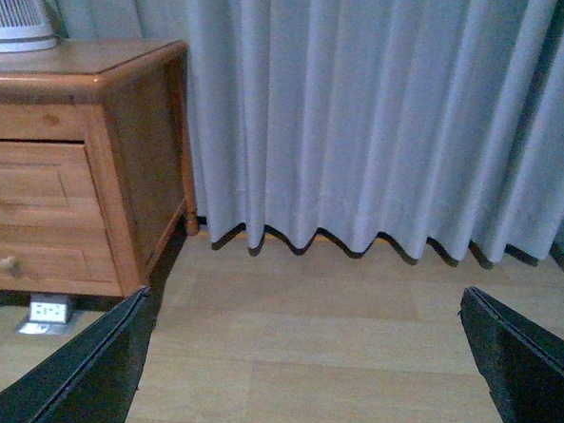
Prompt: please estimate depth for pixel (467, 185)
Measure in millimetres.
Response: About 863 millimetres.

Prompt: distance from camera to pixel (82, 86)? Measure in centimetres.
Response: About 49.2 centimetres.

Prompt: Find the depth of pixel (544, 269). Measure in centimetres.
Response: About 94.4 centimetres.

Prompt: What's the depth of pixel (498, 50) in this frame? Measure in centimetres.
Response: About 74.2 centimetres.

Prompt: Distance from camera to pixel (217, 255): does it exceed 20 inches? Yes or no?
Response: Yes.

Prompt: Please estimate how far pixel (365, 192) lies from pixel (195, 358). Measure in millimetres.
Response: About 514 millimetres.

